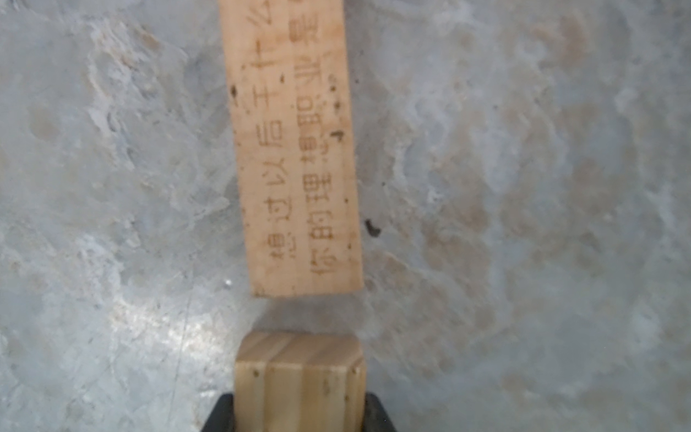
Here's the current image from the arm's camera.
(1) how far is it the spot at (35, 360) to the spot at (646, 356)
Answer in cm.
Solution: Looks like 16.1 centimetres.
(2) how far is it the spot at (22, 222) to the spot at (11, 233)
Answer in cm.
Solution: Looks like 0.5 centimetres.
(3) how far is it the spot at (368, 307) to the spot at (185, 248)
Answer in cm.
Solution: Looks like 4.9 centimetres.
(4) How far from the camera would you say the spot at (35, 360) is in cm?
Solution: Looks like 9.7 centimetres.
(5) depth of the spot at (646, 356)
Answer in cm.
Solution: Somewhere near 10.0 centimetres.
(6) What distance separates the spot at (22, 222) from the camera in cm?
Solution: Its depth is about 9.1 centimetres.
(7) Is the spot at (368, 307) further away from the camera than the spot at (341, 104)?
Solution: Yes
